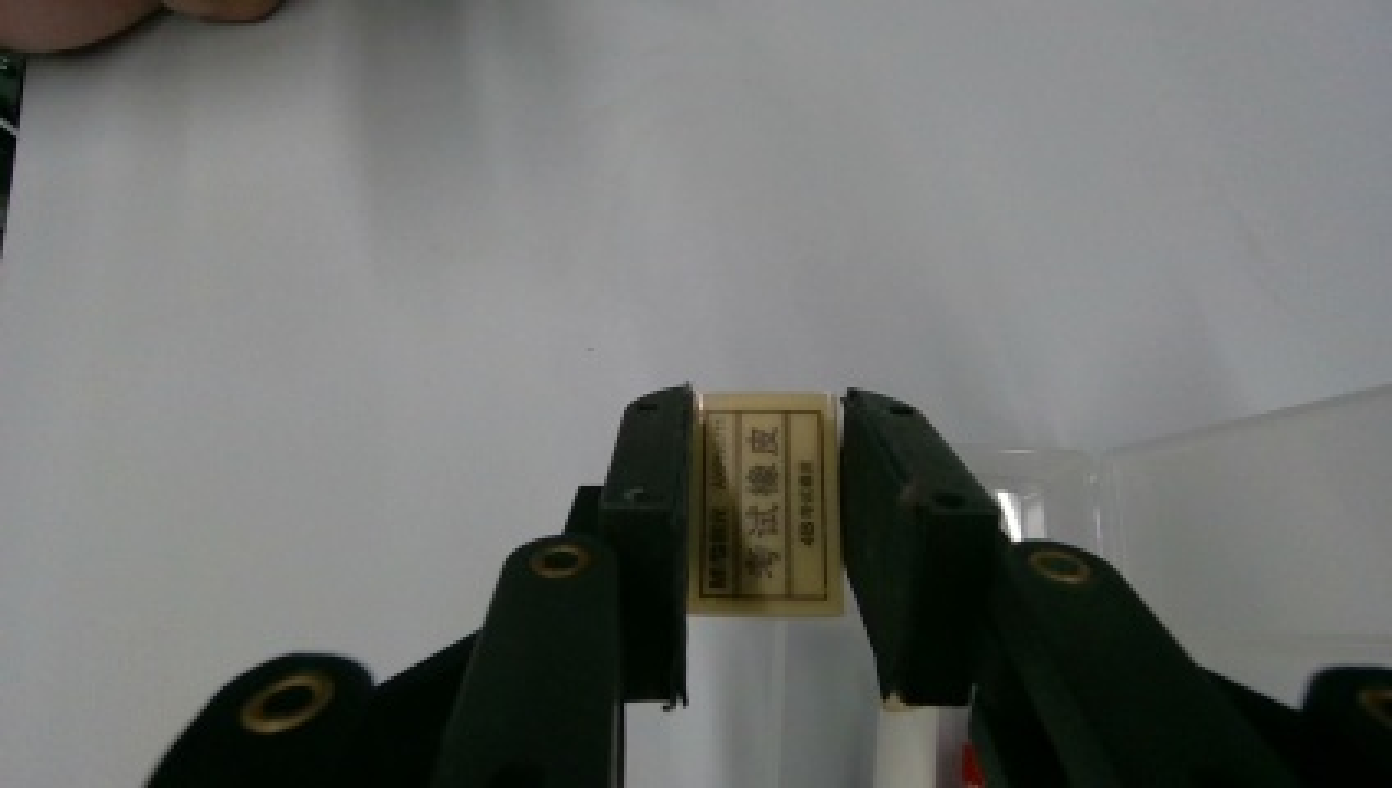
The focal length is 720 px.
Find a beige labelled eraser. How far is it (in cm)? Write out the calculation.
Position in the image: (766, 484)
Endpoints: (766, 395), (766, 615)
Size in pixels = 615 - 395 = 220 px
True size ≈ 2.6 cm
Depth = focal length * true size / size in pixels = 720 * 2.6 / 220 = 8.5 cm
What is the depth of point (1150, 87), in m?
0.23
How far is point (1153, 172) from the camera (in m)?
0.22
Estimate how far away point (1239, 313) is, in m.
0.20
